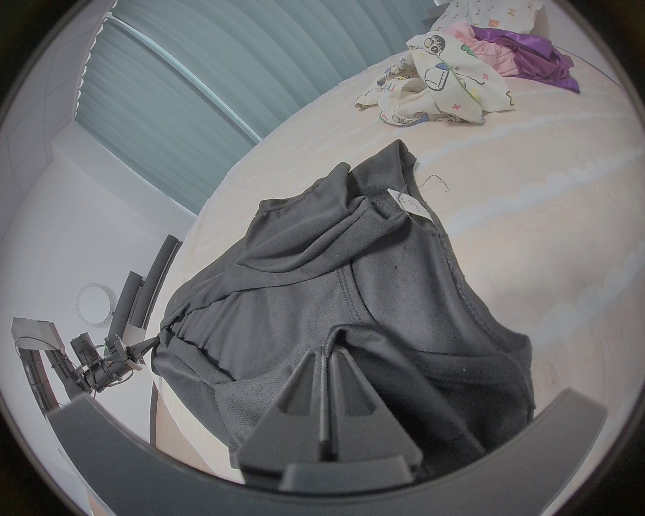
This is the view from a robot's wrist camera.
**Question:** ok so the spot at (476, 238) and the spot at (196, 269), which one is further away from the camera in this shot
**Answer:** The spot at (196, 269) is farther.

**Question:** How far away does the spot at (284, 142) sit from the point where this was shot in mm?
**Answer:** About 497 millimetres.

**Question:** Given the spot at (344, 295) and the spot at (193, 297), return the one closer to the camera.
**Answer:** The spot at (344, 295) is closer.

